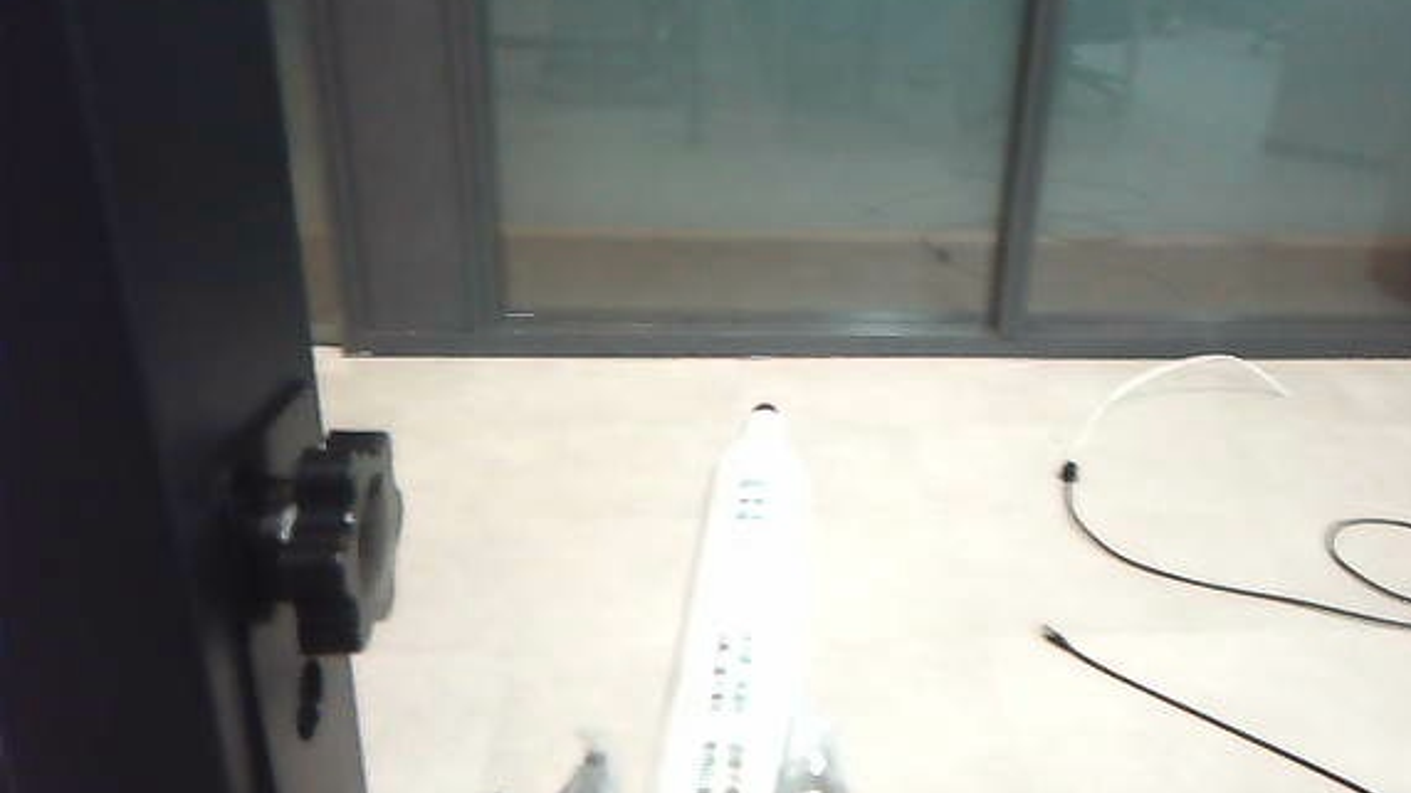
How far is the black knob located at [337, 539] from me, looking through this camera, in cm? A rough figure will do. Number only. 11
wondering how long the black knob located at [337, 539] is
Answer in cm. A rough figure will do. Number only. 2
